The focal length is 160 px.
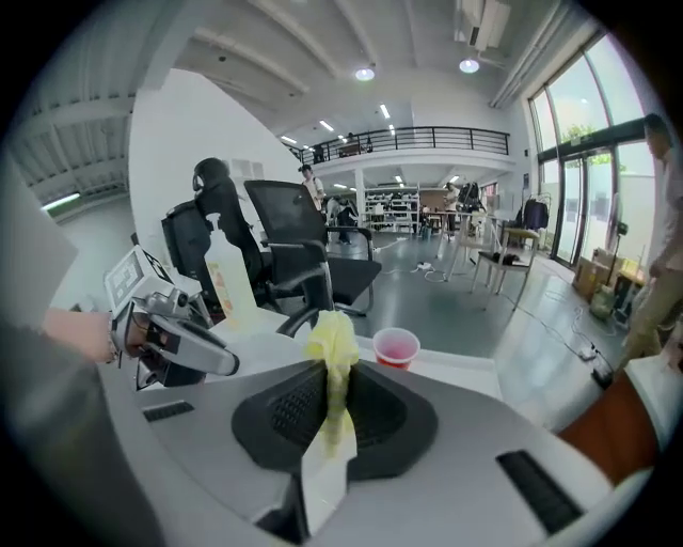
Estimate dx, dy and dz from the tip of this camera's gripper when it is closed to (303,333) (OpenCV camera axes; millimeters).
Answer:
(-86, 80, 271)

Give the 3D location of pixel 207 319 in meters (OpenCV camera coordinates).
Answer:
(-0.794, 0.240, 0.777)

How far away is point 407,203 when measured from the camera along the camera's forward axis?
4830 mm

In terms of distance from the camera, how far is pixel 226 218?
0.772 m

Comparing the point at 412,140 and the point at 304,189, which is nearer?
the point at 304,189

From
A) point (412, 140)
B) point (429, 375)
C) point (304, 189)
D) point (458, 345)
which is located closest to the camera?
point (429, 375)

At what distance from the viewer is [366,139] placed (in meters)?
4.440

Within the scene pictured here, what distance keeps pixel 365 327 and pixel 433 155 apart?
5.739 m

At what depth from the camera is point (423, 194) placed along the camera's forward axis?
5323mm

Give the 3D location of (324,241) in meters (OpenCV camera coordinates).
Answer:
(-0.115, -0.256, 1.082)

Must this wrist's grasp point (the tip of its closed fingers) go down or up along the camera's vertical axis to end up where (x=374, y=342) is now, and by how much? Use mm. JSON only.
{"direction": "down", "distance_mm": 47}

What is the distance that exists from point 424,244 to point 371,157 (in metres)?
3.507

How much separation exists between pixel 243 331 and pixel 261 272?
0.630m

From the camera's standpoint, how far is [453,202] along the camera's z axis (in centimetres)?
354.7

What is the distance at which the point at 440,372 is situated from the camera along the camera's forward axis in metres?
0.246

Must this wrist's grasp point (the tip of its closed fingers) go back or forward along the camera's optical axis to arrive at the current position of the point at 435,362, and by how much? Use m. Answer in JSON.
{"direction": "forward", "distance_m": 0.157}

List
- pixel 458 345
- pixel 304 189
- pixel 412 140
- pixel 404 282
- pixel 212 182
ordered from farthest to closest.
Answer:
pixel 412 140
pixel 404 282
pixel 304 189
pixel 458 345
pixel 212 182

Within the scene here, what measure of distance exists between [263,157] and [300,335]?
3580 mm

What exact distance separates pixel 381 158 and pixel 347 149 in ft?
4.413

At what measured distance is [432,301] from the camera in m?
1.308

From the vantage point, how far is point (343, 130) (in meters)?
4.528

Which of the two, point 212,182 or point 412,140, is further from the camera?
point 412,140

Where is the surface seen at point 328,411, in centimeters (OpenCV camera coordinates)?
(-0.9, 9.3, 9.4)

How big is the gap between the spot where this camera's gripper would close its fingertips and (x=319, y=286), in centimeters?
16.5

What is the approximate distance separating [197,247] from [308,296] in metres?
1.350

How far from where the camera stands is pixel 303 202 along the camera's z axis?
0.981 meters
